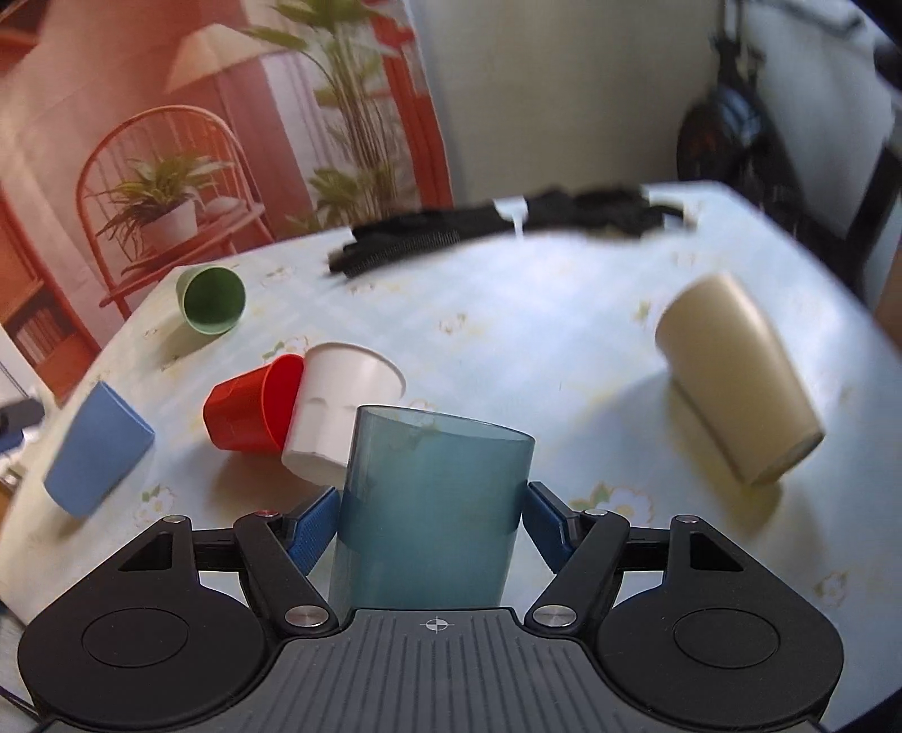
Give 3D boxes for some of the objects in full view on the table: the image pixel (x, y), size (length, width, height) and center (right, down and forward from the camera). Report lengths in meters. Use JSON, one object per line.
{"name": "beige cup", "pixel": [730, 362], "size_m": [0.104, 0.056, 0.071], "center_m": [0.157, 0.011, 0.191]}
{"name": "white cup", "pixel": [337, 379], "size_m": [0.068, 0.049, 0.061], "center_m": [-0.057, 0.034, 0.230]}

